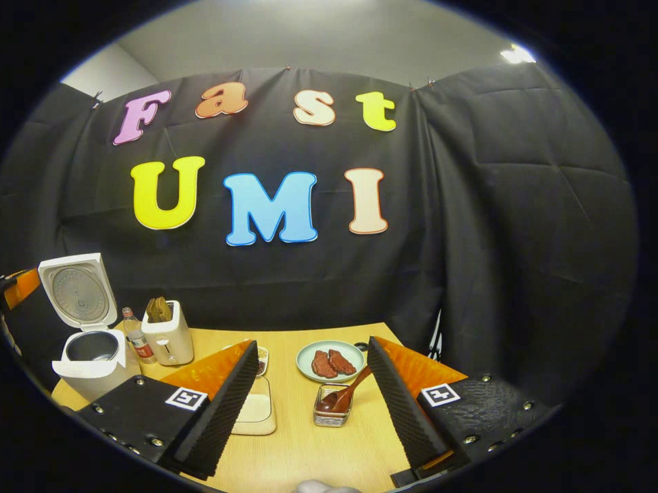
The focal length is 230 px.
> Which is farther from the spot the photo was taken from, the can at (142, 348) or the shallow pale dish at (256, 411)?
can
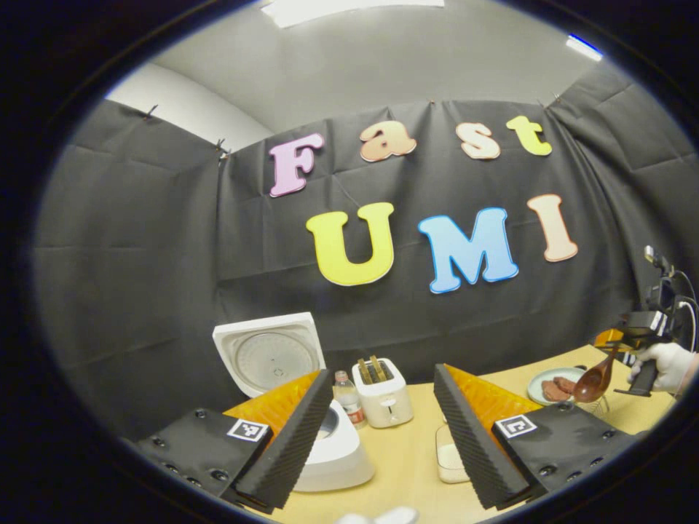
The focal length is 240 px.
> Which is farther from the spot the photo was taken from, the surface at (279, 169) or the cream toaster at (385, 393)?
surface at (279, 169)
